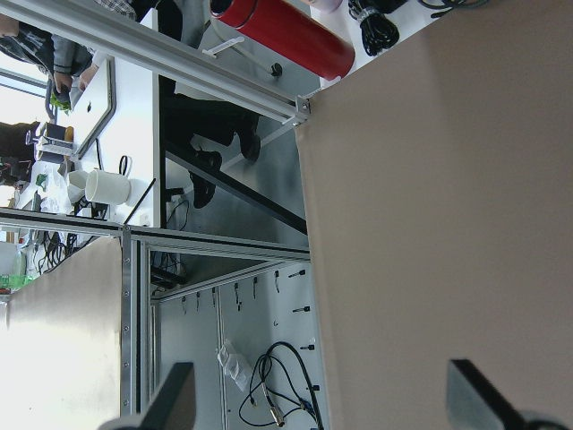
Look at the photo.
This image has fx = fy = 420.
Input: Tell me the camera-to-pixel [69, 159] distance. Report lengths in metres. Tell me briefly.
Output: The distance from the camera to pixel [69, 159] is 1.510 m.
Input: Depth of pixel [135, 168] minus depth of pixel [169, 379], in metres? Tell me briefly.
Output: The additional distance from the camera to pixel [135, 168], beyond pixel [169, 379], is 0.967 m.
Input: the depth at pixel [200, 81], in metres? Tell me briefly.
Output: The camera is separated from pixel [200, 81] by 0.507 m.
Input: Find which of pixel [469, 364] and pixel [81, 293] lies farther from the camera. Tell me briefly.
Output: Between pixel [81, 293] and pixel [469, 364], the one that lies farther from the camera is pixel [81, 293].
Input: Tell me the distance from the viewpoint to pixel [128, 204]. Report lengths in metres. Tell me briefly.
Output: In camera coordinates, pixel [128, 204] has a depth of 1.089 m.
